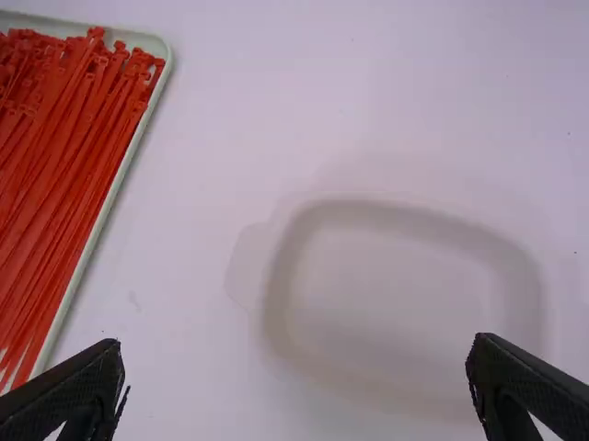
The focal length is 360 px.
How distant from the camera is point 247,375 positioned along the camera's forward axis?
0.880 ft

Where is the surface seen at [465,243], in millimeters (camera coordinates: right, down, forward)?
(134, 14, 283)

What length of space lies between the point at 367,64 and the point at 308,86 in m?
0.061

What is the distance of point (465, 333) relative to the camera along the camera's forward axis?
262 mm

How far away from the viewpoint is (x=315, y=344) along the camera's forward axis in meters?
0.268

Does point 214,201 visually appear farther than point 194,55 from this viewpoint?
No

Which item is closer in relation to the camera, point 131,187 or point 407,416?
point 407,416

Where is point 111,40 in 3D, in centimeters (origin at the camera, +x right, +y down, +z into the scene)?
(-19.0, -19.0, 36.9)

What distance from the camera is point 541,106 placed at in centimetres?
31.9

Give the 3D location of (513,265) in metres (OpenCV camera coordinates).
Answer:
(0.168, 0.032, 0.275)

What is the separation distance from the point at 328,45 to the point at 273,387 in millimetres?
315

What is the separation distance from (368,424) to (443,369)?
66mm

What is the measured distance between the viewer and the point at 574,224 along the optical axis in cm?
28.4

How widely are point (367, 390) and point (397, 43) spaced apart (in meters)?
0.314

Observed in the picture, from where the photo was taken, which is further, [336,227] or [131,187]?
[131,187]

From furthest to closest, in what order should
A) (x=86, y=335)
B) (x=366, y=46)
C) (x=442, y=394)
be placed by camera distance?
(x=366, y=46), (x=86, y=335), (x=442, y=394)

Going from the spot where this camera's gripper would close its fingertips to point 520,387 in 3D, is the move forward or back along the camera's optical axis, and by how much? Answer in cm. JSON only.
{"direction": "back", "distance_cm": 2.1}

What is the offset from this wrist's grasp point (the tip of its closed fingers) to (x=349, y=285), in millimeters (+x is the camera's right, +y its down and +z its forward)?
(41, 12, 186)

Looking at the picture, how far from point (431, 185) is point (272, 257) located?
0.146 meters

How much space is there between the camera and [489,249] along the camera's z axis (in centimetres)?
28.1

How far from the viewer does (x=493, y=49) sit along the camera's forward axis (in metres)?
0.341

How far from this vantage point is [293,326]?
274 millimetres

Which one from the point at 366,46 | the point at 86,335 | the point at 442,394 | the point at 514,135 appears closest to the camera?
the point at 442,394

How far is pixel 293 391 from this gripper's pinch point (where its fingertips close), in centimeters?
18.9

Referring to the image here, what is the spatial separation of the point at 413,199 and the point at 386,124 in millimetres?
75

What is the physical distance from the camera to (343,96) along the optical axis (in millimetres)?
336

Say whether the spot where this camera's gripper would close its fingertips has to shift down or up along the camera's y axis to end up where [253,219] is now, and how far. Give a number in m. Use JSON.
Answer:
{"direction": "up", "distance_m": 0.040}
